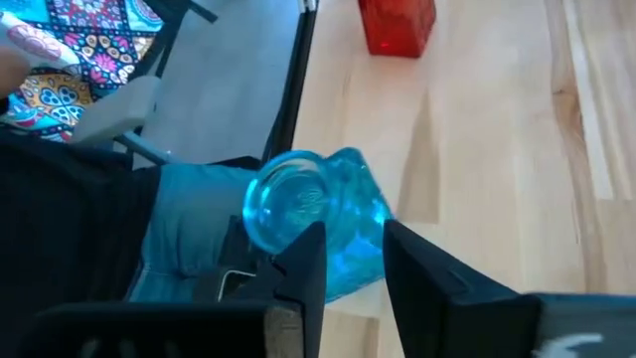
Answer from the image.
A horizontal line sweeps down the photo from the top edge. Which of the red vase located at [398, 20] or the small teal vase located at [310, 188] does it touch first?
A. the red vase
B. the small teal vase
A
If a background remover erased everything farther away than the nearer of the red vase located at [398, 20] and the small teal vase located at [310, 188], would the red vase located at [398, 20] survive?
A. yes
B. no
B
With the picture turned half a revolution, where would the red vase located at [398, 20] lie relative to the gripper, right or left?
A. right
B. left
B
